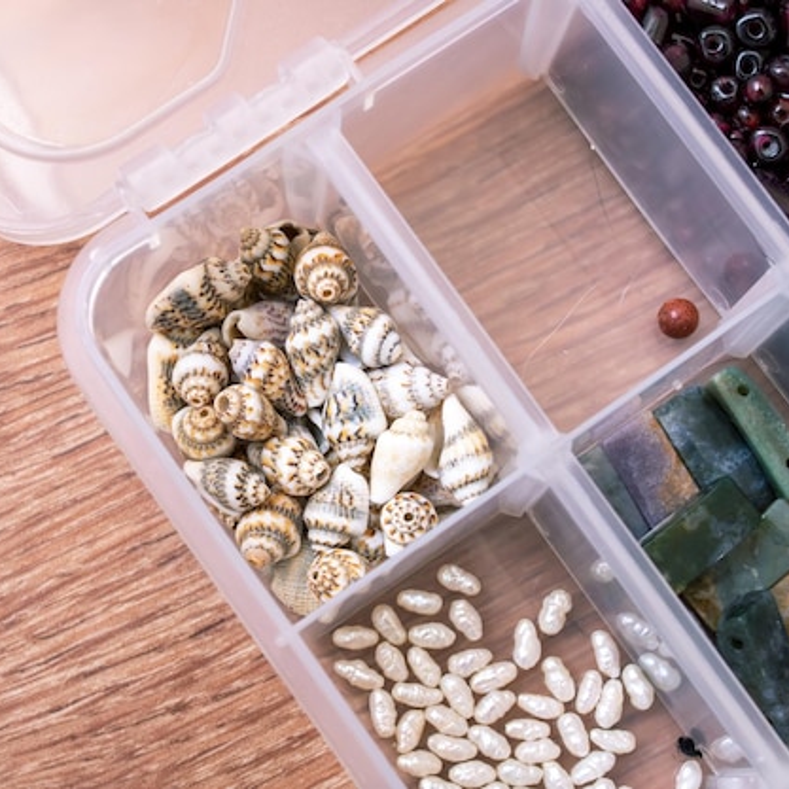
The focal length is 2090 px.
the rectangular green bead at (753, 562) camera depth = 0.273 m
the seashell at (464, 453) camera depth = 0.270 m
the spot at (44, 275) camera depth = 0.292 m
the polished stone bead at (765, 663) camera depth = 0.268 m
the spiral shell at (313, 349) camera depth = 0.274 m
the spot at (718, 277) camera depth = 0.289 m
